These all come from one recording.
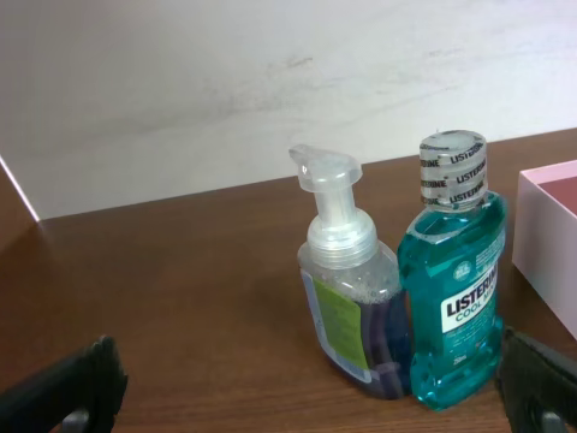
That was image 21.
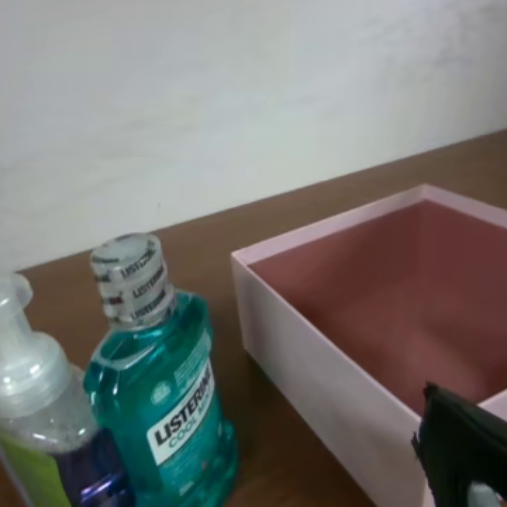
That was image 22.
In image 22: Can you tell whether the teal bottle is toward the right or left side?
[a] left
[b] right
a

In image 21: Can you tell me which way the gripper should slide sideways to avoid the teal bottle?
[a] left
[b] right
a

